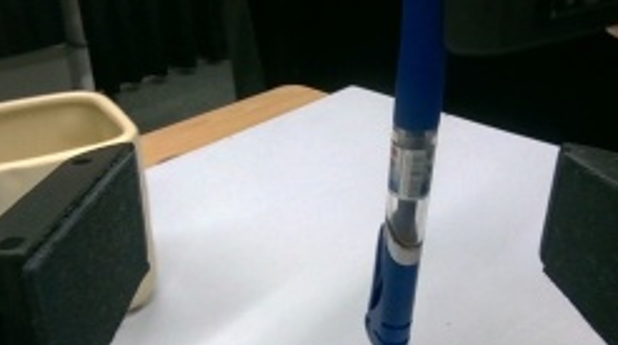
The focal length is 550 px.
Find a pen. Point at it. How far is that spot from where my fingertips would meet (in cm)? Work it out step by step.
Where the fingertips would meet: at (354, 210), depth ≈ 11.2 cm
Pen: at (421, 56), depth ≈ 12.8 cm
Forward = object depth - fingertip depth = 12.8 - 11.2 = 1.6 cm
Right of the fingertips ≈ 1.7 cm
Down from the fingertips ≈ -3.6 cm
Total distance = √(forward² + right² + down²) = √(1.6² + 1.7² + (-3.6)²) = 4.3 cm
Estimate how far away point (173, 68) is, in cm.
253.7
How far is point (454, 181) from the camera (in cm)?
45.1
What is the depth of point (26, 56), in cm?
163.7
